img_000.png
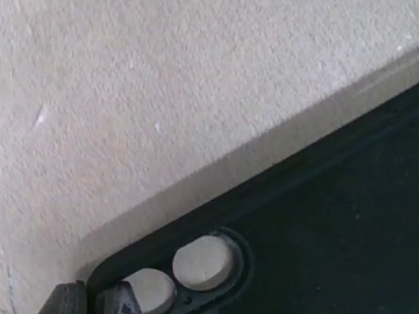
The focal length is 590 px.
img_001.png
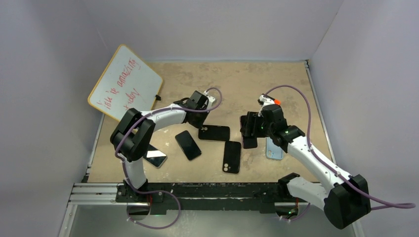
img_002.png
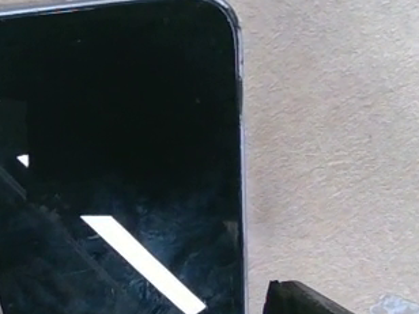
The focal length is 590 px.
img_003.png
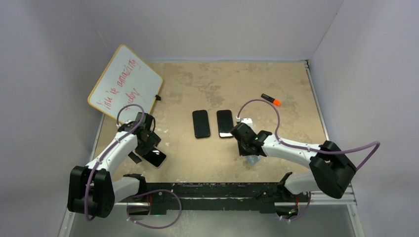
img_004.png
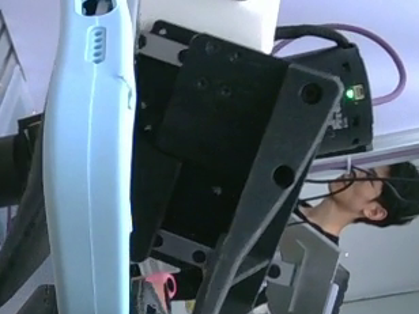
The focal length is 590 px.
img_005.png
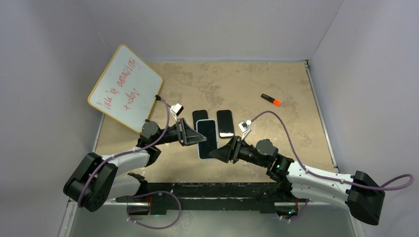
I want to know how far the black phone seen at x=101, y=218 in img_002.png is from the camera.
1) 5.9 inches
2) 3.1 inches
1)
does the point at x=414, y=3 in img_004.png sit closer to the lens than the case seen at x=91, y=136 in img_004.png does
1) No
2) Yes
1)
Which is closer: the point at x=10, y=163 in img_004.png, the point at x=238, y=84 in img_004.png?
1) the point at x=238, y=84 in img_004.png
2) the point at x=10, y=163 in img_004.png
1)
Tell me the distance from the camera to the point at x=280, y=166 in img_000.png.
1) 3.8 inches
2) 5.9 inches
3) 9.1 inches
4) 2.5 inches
2)
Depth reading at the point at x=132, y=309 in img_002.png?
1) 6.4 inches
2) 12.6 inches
1)
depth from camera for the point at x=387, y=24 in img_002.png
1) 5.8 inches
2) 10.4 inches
1)
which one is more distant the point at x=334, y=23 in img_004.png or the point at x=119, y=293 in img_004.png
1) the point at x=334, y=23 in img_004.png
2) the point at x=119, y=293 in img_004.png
1)
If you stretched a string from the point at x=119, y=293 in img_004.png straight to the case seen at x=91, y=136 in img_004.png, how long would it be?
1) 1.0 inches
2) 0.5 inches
1)
